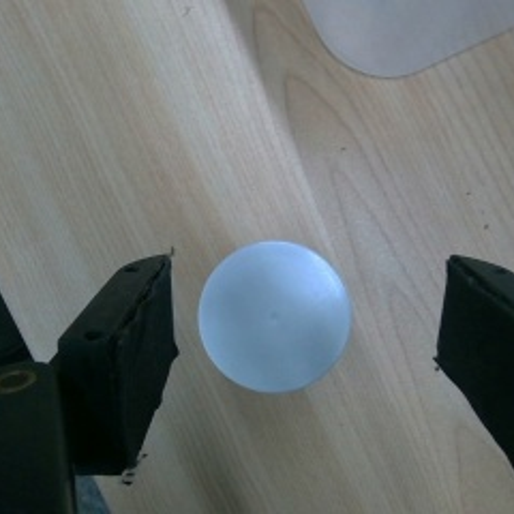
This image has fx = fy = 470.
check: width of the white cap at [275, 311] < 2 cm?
Nope

